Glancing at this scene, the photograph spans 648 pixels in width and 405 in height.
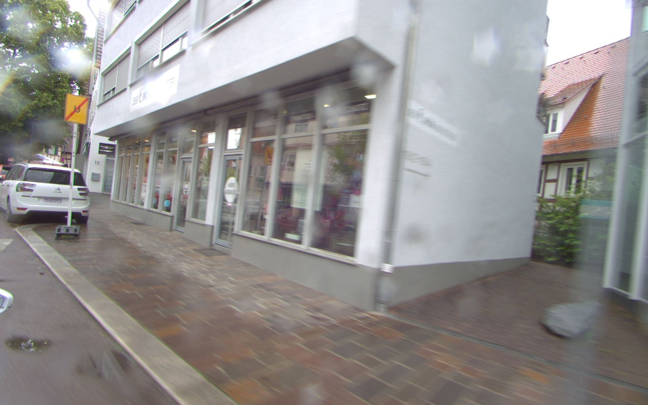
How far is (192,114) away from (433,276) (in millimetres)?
7242

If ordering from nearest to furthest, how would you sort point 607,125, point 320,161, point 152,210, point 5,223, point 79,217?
point 607,125, point 320,161, point 5,223, point 79,217, point 152,210

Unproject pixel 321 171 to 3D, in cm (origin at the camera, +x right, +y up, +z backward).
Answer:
(-6, 69, -601)

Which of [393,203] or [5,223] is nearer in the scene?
[393,203]

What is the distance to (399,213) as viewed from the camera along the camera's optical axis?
16.6 ft

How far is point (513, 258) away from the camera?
9589 mm

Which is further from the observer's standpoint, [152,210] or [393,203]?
[152,210]

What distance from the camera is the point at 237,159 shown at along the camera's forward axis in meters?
7.88

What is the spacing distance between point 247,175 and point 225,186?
104 centimetres

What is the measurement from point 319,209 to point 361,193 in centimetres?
96

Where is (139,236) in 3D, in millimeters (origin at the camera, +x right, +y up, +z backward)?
(-4895, -631, -8780)

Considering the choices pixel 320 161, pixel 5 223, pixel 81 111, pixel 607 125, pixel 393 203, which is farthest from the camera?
pixel 5 223

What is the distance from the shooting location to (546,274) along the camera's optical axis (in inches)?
367

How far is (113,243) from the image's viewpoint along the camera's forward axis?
7.57 metres

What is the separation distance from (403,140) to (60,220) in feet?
36.5

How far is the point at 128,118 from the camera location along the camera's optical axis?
36.1 feet

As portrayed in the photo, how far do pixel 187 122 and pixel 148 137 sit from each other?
537 cm

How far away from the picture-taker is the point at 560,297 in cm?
680

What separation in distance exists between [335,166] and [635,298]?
8111 millimetres

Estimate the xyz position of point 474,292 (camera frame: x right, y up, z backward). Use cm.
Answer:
(292, -152, -653)

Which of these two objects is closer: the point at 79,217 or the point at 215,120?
the point at 215,120

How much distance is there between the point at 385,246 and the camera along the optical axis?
4.87 m

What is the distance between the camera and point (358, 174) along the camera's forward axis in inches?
221
